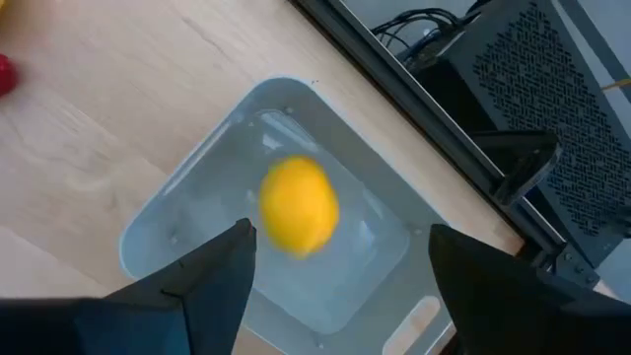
Which is the more faraway one, pixel (207,274) or pixel (487,30)?
Pixel (487,30).
Estimate the camera's range to the point at pixel (300,206).
Depth: 21 cm.
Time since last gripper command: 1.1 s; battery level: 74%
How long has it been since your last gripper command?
It has been 1.1 s since my last gripper command.
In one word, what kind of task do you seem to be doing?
Pick-and-place
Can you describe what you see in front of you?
I see a grey tray on a pale wooden surface, with a rounded yellow object in or above it and my two dark gripper fingers on either side. A red object and a bit of something yellow show at the left edge. At the upper right there is a dark metal frame with black cables and a perforated black box.
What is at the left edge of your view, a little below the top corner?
It is a red, rounded object that is only partly in view.
